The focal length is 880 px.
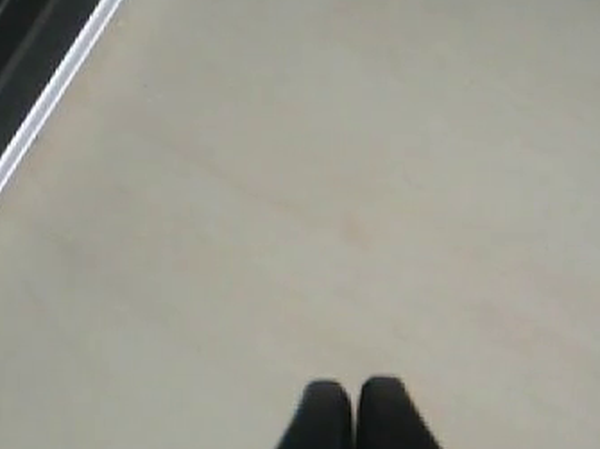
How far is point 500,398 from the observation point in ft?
0.89

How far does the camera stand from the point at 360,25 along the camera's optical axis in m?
0.32

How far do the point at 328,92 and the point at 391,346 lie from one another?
95 mm

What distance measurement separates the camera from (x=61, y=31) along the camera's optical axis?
13.11 inches

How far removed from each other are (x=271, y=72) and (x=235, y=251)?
6.8cm

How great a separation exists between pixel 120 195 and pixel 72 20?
2.72 inches

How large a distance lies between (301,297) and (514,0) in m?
0.13

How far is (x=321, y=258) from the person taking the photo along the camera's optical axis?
0.30 m

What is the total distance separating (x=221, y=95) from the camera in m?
0.33

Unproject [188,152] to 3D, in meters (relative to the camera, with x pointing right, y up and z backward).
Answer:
(-0.040, 0.026, -0.324)

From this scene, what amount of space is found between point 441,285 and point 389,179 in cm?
4.1

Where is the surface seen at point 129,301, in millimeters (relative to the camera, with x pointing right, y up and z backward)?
(-59, -27, -313)

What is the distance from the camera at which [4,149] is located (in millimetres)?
333

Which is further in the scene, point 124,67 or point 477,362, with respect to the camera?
point 124,67

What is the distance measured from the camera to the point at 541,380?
27.1 cm

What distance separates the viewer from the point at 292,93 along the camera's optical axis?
0.32m

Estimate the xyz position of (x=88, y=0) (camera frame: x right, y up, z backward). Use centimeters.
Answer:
(-7.9, 8.4, -33.8)

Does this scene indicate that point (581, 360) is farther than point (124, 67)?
No

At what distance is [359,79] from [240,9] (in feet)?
0.18

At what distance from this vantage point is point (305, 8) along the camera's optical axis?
330 millimetres
